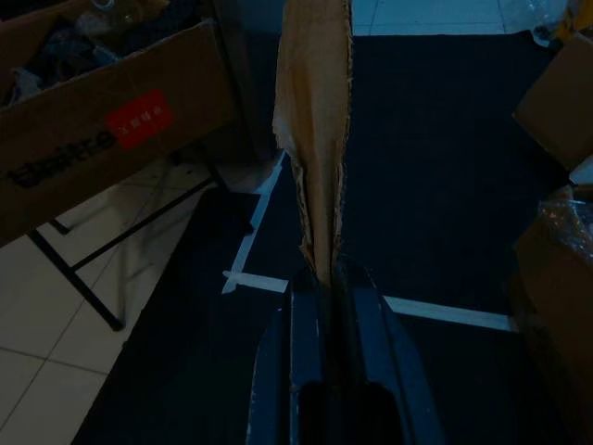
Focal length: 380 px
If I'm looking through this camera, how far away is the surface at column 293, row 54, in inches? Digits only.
3.7

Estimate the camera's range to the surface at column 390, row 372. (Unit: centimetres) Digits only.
6.6

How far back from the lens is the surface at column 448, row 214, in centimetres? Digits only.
95.5

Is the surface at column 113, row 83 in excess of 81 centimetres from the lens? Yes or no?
No

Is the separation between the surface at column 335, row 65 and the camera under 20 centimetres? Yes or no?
Yes

